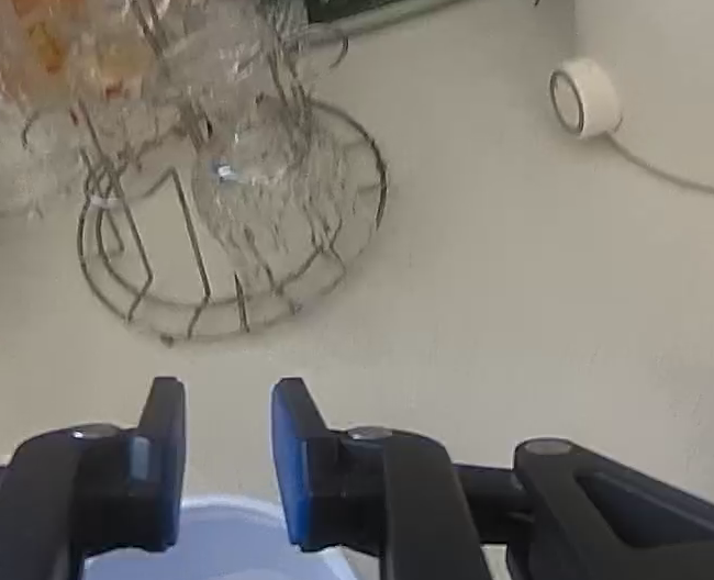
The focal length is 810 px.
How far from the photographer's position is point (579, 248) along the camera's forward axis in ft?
1.267

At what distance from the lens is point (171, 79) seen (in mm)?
319

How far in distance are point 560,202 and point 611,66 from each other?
0.239 feet

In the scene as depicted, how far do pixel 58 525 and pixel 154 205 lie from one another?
38.2 cm

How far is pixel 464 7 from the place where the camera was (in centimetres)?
50.4

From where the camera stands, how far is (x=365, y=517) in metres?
0.096

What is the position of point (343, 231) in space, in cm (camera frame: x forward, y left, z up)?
(41.2, 0.7, 3.0)

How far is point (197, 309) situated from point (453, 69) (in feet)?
0.687

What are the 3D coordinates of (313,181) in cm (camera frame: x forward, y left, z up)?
(33.0, 1.7, 4.4)

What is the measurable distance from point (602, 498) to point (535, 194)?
33.1 centimetres

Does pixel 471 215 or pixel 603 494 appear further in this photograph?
pixel 471 215

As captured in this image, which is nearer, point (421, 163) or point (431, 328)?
point (431, 328)

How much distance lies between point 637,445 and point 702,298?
0.266 feet

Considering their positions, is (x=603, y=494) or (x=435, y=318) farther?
(x=435, y=318)

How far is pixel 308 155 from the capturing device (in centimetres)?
32.5

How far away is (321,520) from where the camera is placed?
97 millimetres

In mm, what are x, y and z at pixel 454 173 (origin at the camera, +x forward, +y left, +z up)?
(425, -52, 61)

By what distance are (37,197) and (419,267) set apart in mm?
222

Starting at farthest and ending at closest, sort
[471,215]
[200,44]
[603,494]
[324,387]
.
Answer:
[471,215], [324,387], [200,44], [603,494]

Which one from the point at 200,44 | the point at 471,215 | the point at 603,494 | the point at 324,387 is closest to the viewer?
the point at 603,494

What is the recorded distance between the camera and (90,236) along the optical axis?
437mm

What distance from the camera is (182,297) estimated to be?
0.404 m

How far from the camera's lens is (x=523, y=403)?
34.7 centimetres
